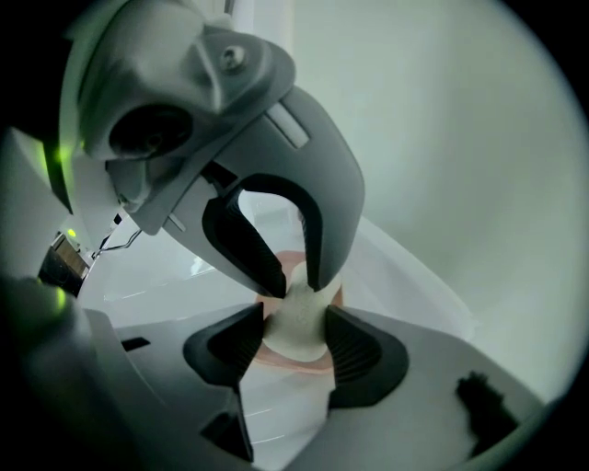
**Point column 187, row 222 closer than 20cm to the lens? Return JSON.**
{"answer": true}

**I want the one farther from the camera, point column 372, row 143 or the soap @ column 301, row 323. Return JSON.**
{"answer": "point column 372, row 143"}

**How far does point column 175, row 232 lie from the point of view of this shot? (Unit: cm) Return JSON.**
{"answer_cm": 7.6}

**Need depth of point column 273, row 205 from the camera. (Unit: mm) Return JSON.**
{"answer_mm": 281}

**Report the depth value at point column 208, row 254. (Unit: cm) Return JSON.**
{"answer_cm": 8.7}

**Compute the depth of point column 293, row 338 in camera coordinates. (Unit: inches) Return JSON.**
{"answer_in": 2.6}

